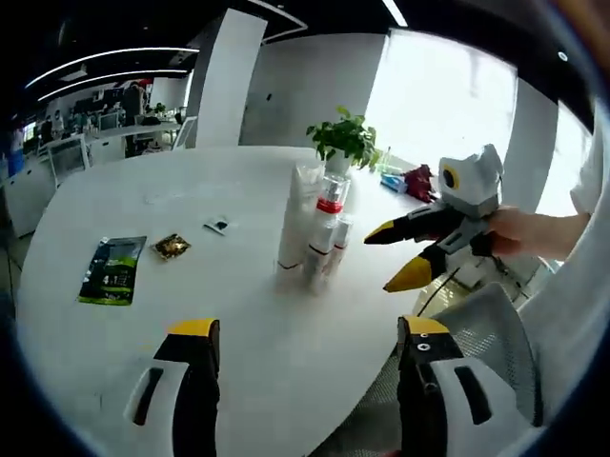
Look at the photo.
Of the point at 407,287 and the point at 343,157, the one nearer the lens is the point at 407,287.
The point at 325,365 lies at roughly 0.203 metres from the camera.
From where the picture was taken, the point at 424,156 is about 1.933 metres away.
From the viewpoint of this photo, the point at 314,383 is 0.179 metres away.
